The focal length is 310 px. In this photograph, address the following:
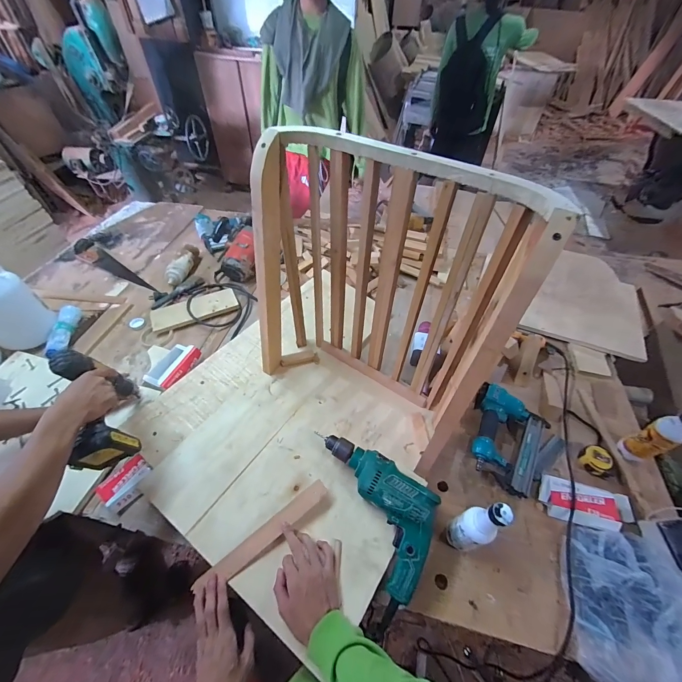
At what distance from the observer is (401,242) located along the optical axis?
0.528 metres

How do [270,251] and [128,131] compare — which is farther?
[128,131]

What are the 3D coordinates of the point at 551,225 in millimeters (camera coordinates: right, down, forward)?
(222, -121, 325)

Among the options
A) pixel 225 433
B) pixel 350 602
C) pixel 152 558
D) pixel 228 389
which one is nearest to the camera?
pixel 350 602

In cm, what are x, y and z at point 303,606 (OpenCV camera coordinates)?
(-5.7, 40.5, 47.1)

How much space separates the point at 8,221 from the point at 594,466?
8.968 ft

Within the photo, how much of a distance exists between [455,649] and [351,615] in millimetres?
870

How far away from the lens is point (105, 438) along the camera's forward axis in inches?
20.18

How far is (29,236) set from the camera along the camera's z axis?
1810 millimetres

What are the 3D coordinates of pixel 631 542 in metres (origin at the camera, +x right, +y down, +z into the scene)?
(0.559, 0.388, 0.595)

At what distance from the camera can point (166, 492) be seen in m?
0.609

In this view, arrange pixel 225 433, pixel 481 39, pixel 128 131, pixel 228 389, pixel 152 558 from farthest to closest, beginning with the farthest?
pixel 128 131 > pixel 481 39 > pixel 152 558 > pixel 228 389 > pixel 225 433

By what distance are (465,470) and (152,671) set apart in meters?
1.249

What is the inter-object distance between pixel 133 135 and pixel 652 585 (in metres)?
3.040

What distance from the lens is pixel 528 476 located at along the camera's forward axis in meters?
0.674

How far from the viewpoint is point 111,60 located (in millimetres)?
1869

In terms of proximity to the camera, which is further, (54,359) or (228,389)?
(228,389)

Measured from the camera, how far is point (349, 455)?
611 mm

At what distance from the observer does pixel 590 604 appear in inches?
21.49

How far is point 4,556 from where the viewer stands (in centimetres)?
36.6

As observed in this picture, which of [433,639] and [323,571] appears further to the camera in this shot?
[433,639]

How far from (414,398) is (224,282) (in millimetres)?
769

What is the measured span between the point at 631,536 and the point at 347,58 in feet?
6.159
